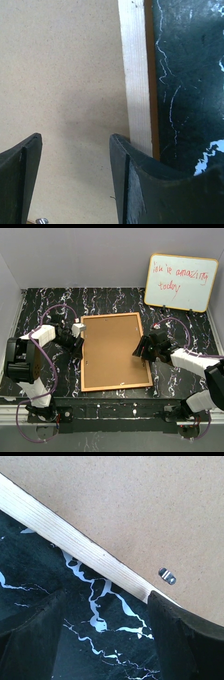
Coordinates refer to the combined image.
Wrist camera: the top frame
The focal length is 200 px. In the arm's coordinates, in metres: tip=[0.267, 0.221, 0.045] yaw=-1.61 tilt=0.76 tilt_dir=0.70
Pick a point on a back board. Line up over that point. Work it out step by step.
Back board: at (26, 69)
Spot straight below the gripper: (90, 127)
Offset right in the image ≈ -0.067 m
Offset up in the image ≈ 0.042 m
Image right, in the arm's axes = (cos(yaw), sin(yaw)) = (cos(-1.61), sin(-1.61)) = (-0.039, -0.999)
Image up, in the arm's axes = (-sin(yaw), cos(yaw)) = (0.999, -0.039)
Move = offset right · image right + offset up · image up = -0.067 · (-0.039, -0.999) + 0.042 · (0.999, -0.039) = (0.045, 0.065) m
New position = tip + move = (0.267, 0.221) + (0.045, 0.065) = (0.312, 0.286) m
Distance to move = √(0.045² + 0.065²) = 0.079 m
Lined up already (within 0.02 m)? 0.079 ≥ 0.02, so no
